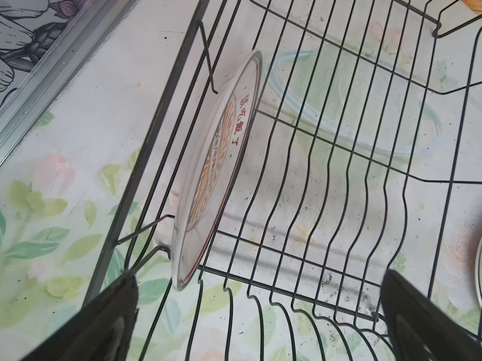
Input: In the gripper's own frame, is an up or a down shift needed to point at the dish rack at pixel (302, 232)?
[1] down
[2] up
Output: 1
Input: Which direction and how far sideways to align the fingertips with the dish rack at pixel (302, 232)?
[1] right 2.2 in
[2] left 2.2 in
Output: 1
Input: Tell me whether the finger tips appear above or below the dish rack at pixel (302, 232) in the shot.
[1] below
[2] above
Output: 1
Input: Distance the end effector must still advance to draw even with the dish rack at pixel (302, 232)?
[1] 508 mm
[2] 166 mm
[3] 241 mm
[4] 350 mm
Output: 2
